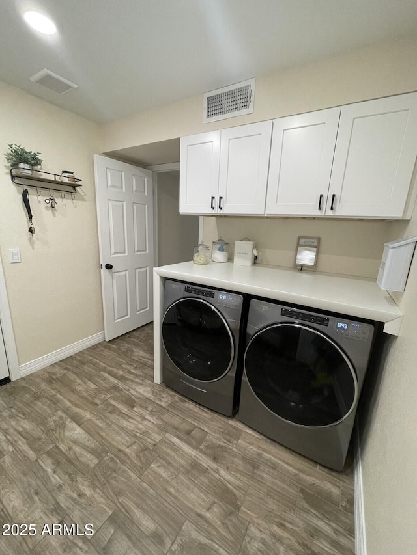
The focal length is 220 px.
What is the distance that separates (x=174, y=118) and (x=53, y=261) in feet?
5.68

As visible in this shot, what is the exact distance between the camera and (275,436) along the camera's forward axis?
1429 mm

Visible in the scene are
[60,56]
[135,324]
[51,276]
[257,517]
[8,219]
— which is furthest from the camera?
[135,324]

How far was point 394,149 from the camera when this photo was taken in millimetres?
1185

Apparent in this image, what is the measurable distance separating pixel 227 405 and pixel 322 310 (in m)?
0.99

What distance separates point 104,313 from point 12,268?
3.11ft

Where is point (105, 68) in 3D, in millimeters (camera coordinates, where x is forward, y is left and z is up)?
(1459, 694, 1415)

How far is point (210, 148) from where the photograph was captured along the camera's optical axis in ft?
5.61

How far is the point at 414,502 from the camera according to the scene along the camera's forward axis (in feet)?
2.01

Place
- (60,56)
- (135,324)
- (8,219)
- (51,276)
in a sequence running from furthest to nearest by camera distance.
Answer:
(135,324) → (51,276) → (8,219) → (60,56)

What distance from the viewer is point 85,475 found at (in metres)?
1.21

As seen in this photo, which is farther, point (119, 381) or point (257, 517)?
point (119, 381)

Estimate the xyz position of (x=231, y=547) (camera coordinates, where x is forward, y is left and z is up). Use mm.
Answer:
(966, -104, -1211)

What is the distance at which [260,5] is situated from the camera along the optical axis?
1014mm

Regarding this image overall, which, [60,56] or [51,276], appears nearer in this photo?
[60,56]

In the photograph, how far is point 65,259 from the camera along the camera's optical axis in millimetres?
2197

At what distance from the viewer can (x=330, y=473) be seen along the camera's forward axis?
4.20 feet

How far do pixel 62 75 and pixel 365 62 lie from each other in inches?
77.7

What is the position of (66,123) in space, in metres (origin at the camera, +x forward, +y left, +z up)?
(2.03, 1.34, 1.45)

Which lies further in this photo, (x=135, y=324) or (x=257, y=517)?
(x=135, y=324)

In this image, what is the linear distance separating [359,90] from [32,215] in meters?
2.56

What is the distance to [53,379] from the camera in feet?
6.47

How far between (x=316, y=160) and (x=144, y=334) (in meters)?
2.60
